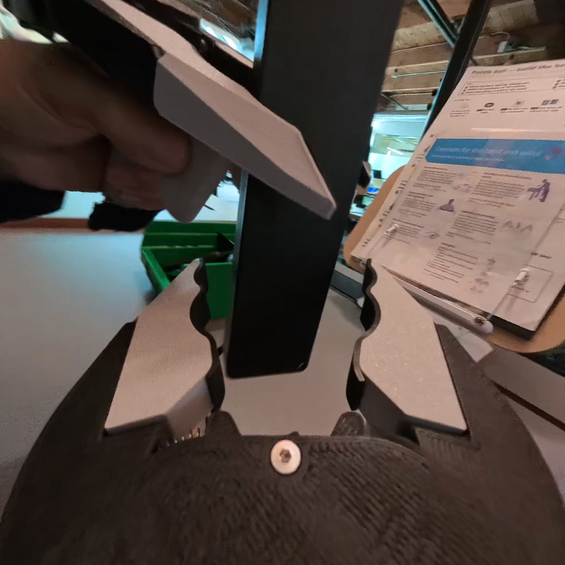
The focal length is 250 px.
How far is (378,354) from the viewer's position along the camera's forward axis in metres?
0.076

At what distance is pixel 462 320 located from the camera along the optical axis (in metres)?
0.349

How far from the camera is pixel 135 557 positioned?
0.039 metres

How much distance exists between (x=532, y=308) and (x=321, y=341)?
27.6cm

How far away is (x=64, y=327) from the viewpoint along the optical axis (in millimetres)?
328

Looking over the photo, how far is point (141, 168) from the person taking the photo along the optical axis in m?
0.125

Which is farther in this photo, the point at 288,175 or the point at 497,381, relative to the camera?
the point at 497,381

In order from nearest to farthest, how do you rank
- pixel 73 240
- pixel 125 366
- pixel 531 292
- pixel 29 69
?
pixel 125 366 → pixel 29 69 → pixel 531 292 → pixel 73 240

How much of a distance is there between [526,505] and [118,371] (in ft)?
0.311

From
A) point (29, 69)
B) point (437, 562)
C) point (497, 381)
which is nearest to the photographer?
point (437, 562)

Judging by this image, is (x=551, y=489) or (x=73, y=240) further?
(x=73, y=240)

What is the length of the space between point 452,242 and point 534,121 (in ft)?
0.740

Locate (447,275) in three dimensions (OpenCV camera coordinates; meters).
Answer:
(0.253, -0.012, 0.384)

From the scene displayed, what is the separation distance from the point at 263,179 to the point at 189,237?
0.473m

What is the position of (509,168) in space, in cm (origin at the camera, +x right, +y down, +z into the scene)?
(34.7, -17.5, 38.2)

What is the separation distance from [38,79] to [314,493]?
0.158 metres

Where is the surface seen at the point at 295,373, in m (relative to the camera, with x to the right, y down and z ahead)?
(0.017, 0.117, 0.329)

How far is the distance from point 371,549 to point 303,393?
0.281m

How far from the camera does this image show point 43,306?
355mm

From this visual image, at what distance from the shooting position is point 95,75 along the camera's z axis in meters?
0.092

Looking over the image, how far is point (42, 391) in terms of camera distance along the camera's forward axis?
0.247 meters

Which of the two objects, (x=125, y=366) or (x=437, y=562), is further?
(x=125, y=366)

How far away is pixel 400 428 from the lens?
0.063 metres
